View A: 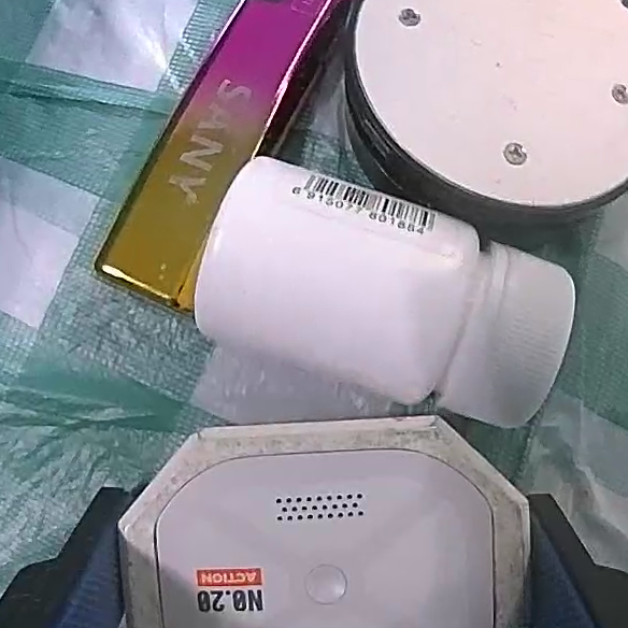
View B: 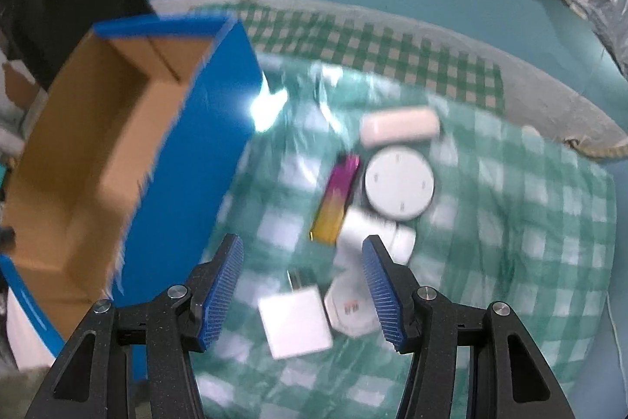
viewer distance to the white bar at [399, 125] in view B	209mm
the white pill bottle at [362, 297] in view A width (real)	30mm
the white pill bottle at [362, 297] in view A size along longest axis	58mm
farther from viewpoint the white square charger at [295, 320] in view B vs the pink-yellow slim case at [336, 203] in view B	the pink-yellow slim case
